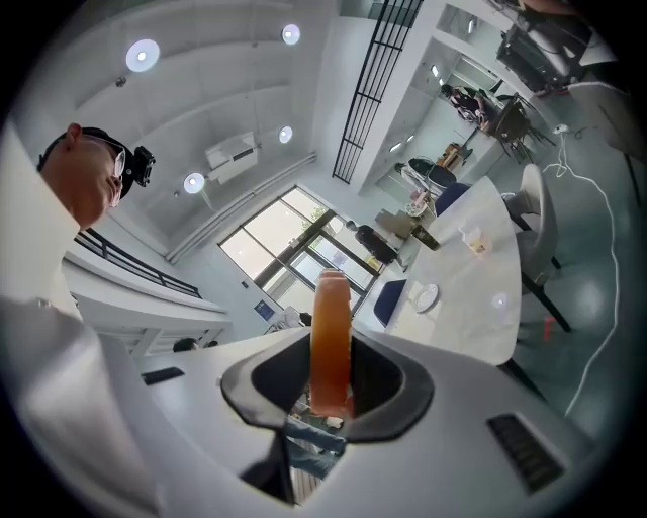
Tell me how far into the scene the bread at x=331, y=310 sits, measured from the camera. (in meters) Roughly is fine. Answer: Depth: 0.09 meters.
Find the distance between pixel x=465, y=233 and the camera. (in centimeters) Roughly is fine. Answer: 44 centimeters from the camera.
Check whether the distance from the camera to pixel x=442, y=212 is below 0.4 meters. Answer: No.
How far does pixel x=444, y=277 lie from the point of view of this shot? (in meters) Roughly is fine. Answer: That's 0.57 meters.
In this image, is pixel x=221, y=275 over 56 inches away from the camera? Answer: Yes.
